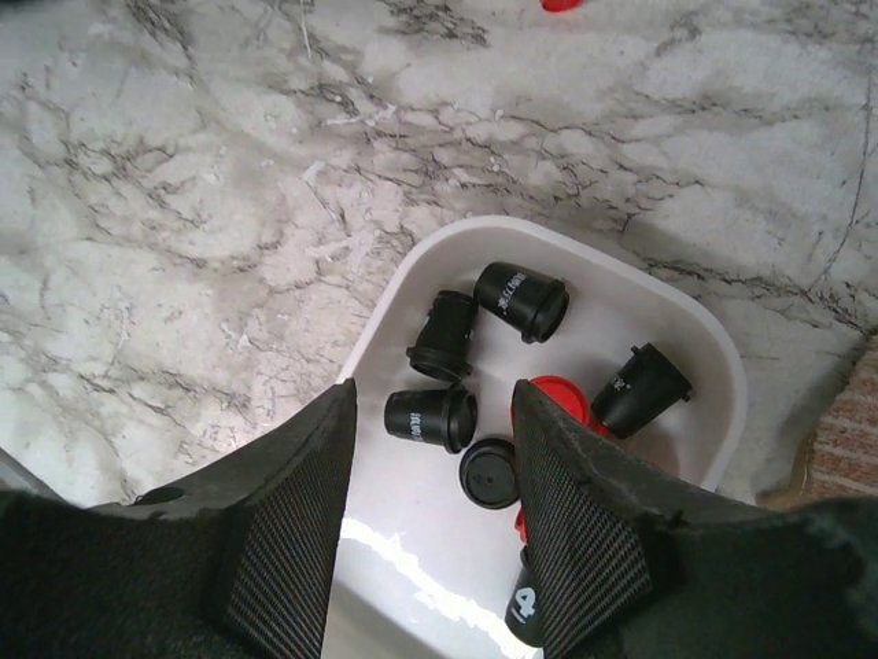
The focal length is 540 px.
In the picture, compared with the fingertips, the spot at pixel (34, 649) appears lower.
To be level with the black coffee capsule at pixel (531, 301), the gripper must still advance 104 mm.
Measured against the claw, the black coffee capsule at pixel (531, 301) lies right.
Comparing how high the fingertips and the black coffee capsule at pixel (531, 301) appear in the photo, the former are lower.
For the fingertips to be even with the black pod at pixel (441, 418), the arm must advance 59 mm.
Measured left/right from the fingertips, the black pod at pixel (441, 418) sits 5 mm right.
